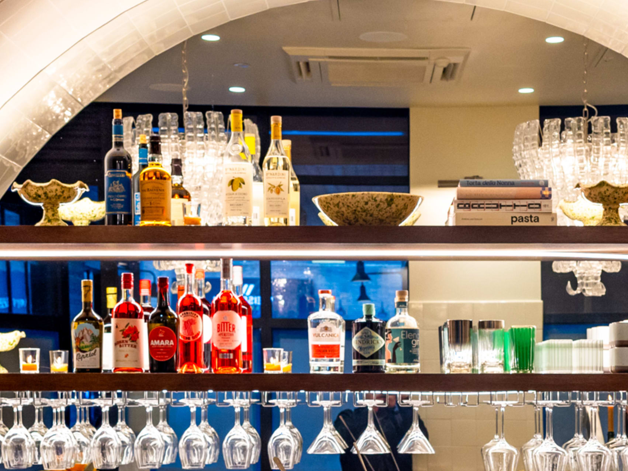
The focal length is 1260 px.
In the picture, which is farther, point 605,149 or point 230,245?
point 605,149

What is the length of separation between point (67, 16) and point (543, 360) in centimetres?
196

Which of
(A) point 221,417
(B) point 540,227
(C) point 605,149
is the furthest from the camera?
(A) point 221,417

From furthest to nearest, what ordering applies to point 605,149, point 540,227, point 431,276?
point 431,276 > point 605,149 > point 540,227

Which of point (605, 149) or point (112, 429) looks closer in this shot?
point (112, 429)

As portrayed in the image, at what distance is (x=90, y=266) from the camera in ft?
27.4

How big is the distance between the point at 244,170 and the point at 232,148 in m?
0.22

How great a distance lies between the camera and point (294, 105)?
8163 millimetres

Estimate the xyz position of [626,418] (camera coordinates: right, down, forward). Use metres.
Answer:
(1.43, 0.84, 5.66)

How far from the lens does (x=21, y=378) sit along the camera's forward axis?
4.11 meters

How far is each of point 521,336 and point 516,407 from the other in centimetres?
267

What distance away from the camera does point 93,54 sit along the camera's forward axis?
4515mm

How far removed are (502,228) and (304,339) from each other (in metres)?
4.70

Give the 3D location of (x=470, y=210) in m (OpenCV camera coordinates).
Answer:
(0.50, -0.08, 4.00)

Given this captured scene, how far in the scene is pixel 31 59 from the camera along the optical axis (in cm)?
432

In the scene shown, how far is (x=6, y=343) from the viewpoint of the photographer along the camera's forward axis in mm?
4479

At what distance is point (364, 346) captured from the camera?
13.9ft

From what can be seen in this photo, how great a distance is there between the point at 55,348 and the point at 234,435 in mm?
4262

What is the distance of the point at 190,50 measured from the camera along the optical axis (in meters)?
6.87

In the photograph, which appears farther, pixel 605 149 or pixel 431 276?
pixel 431 276

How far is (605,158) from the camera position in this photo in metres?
5.76

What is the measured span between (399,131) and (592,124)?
75.2 inches

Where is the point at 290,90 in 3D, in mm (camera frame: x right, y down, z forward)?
(-138, -892, 7762)
